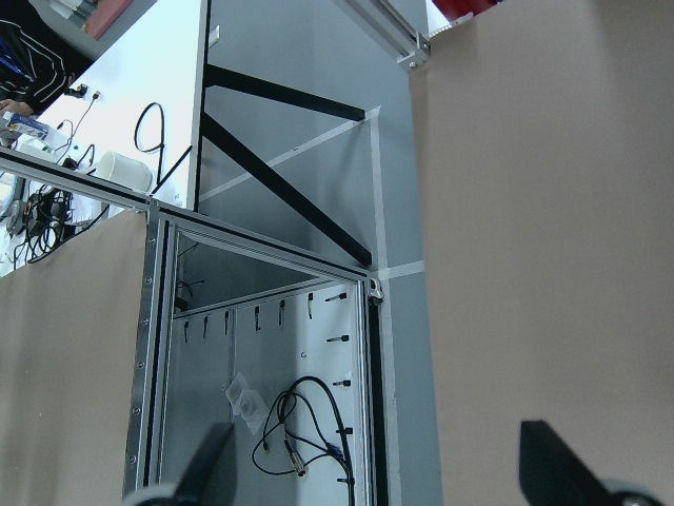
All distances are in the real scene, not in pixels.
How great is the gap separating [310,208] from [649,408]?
3.290 ft

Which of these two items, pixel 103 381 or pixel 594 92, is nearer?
pixel 594 92

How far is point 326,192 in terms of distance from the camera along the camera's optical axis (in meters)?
1.631

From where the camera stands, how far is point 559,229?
0.443 metres

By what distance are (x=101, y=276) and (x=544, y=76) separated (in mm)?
859

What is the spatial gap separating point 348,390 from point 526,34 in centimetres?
108.5

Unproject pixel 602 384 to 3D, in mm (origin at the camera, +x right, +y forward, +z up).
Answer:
(214, 395, -104)

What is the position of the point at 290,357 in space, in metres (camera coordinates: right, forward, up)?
(-0.148, 1.529, -0.318)

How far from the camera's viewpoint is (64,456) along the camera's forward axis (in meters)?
0.930

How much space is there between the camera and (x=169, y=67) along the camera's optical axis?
3.499 ft

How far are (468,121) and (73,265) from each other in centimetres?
90.3

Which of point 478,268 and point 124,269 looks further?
point 124,269

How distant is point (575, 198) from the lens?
439 mm

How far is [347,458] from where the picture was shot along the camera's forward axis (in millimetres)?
1342

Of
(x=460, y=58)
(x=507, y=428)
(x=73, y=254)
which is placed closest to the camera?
(x=507, y=428)

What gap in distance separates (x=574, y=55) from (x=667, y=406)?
0.322 metres

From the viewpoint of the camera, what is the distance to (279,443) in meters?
1.492

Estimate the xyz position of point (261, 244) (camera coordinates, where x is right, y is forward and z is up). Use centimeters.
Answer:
(-17.0, 109.7, 2.6)

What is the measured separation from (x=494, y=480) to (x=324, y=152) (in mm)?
1395

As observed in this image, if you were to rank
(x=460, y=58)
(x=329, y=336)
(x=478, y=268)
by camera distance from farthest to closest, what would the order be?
(x=329, y=336) → (x=460, y=58) → (x=478, y=268)

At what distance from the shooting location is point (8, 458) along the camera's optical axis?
1.093 m

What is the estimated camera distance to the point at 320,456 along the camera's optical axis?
1.395 metres

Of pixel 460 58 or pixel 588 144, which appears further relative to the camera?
pixel 460 58
